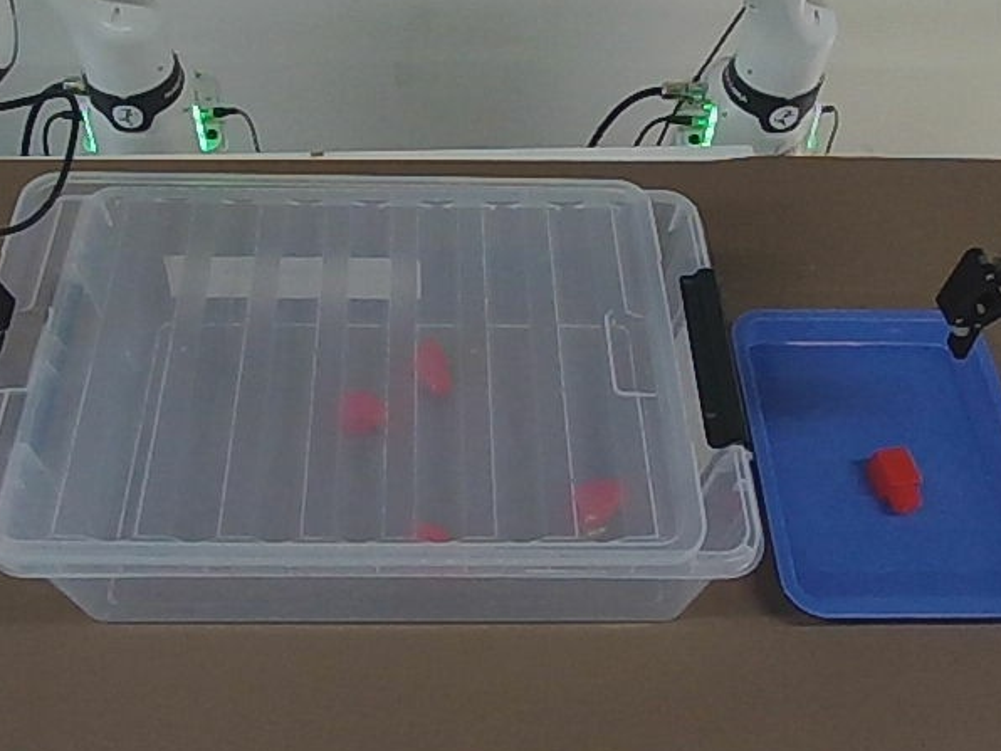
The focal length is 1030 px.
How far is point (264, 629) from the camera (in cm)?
90.4
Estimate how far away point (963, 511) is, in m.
0.978
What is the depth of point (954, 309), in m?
0.786
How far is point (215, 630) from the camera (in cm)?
90.2
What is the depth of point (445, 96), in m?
1.961
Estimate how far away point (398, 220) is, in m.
0.953
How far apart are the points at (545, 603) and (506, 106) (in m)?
1.290
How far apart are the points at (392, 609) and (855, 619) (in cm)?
40.8
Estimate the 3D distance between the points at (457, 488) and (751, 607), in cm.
32.1
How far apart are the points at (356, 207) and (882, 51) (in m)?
1.374
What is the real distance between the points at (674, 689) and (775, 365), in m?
0.364
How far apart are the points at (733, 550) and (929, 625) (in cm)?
26.5
